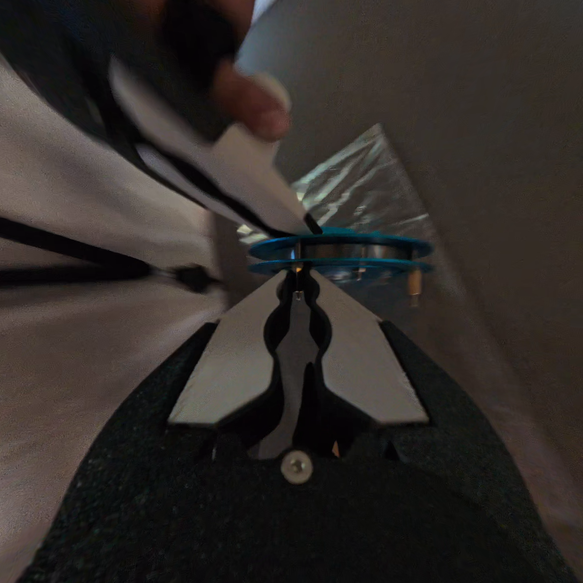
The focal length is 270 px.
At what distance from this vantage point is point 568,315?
6.36 inches

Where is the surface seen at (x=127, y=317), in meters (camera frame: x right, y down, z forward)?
(-0.138, 0.022, 0.229)

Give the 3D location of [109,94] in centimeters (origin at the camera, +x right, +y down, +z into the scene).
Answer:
(-7.2, -7.8, 11.0)

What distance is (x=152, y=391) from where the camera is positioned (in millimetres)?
71

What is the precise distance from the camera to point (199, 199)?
155 mm

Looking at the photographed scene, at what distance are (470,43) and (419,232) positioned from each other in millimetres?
151

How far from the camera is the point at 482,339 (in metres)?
0.184

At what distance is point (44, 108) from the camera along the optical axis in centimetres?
23.9

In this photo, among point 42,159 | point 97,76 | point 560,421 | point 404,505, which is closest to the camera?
point 404,505

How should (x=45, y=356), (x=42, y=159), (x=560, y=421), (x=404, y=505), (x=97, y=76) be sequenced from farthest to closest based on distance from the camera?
1. (x=42, y=159)
2. (x=45, y=356)
3. (x=560, y=421)
4. (x=97, y=76)
5. (x=404, y=505)

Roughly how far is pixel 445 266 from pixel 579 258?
0.074 metres

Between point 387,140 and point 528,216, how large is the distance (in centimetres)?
12.7

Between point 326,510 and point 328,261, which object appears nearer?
point 326,510

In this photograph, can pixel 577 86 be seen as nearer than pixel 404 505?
No

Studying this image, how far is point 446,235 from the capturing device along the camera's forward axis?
0.204 meters

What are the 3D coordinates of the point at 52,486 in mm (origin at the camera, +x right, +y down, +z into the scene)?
(-146, 119, 166)

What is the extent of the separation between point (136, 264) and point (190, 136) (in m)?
0.176

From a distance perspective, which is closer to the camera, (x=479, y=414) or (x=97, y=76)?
(x=479, y=414)

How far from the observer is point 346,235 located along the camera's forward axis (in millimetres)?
132

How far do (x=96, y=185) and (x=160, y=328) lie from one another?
0.464 ft

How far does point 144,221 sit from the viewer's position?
0.275 metres

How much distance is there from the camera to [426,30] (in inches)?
8.96

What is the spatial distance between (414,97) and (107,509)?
30.4 centimetres
